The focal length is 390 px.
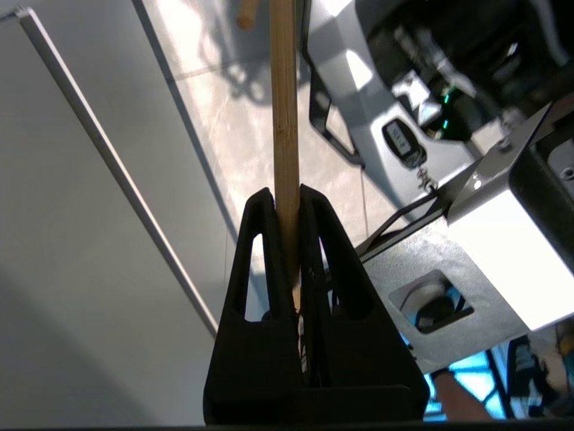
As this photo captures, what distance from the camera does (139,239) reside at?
19.75 inches

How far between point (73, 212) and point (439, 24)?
1.920ft

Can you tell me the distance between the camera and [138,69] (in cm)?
64.1

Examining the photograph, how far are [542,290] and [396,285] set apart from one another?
11.4 cm

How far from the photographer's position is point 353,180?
1064 millimetres

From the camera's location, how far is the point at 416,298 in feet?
1.22

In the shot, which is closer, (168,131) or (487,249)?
(487,249)

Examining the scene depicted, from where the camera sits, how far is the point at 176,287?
0.59 meters

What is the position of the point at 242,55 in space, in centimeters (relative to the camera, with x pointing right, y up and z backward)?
(-9.8, 34.0, -82.6)

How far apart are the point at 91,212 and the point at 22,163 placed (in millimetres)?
97

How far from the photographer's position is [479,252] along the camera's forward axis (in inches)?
12.80

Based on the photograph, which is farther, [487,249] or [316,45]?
[316,45]

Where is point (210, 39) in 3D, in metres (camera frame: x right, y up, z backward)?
(-0.161, 0.364, -0.798)

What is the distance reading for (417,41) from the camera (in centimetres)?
63.5

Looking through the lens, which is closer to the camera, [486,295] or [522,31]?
[486,295]

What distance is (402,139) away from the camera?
16.09 inches

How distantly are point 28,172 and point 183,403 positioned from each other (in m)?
0.36
